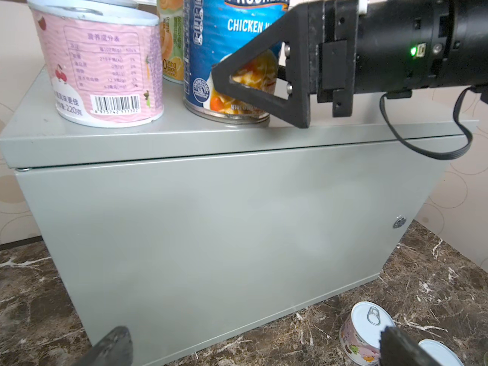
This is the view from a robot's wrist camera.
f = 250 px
- Would the tool's pointing direction hit within 50 millimetres of the blue Progresso soup can at <235, 2>? Write 1 for yes and 0 for no.
- 0
- fingertips to the pink can at <368, 319> under 800 millimetres? Write 1 for yes and 0 for no.
- 1
- How far to go forward till I'm level with the blue Progresso soup can at <235, 2>? (Unit: mm) No need to be exact. Write numbers in words.
- One hundred thirty-nine millimetres
